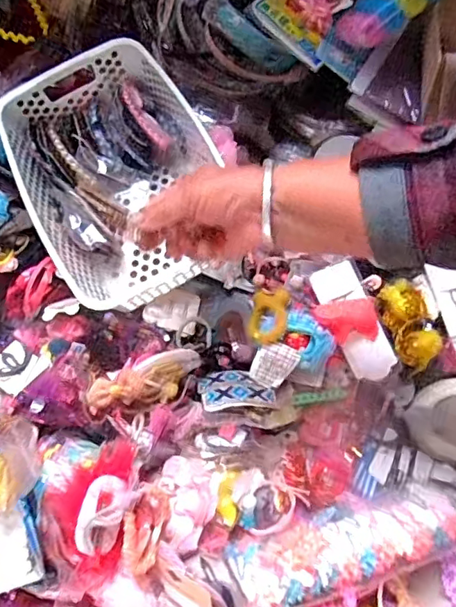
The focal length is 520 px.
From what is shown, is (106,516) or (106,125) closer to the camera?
(106,516)

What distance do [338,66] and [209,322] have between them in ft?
1.12

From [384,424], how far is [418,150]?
346 millimetres

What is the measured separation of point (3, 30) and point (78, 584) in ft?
2.11

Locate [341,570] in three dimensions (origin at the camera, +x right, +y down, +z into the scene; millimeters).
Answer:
(91, 213, 446)

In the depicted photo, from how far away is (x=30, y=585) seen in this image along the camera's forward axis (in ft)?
1.50

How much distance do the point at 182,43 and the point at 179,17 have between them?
0.03 m

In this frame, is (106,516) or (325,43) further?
(325,43)

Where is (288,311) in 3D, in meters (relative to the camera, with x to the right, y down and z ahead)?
(0.068, 0.007, 0.589)

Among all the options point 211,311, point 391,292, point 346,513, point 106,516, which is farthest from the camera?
point 211,311

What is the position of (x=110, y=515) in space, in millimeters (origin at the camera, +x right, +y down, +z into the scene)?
(-97, 172, 448)

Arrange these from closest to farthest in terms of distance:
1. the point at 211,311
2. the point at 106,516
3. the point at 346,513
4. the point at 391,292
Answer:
the point at 106,516
the point at 346,513
the point at 391,292
the point at 211,311

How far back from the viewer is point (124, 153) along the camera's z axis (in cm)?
61.2

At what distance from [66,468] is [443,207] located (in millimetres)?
375

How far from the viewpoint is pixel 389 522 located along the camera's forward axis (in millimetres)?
499

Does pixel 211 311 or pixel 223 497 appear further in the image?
pixel 211 311

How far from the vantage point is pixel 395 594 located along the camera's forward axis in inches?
19.45

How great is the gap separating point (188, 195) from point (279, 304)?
23.8cm

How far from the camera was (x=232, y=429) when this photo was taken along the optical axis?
53.9 centimetres

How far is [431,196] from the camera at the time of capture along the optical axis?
33.3 centimetres

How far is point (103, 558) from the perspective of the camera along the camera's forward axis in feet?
1.48

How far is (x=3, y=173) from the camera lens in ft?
1.98

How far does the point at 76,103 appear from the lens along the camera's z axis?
2.084 feet
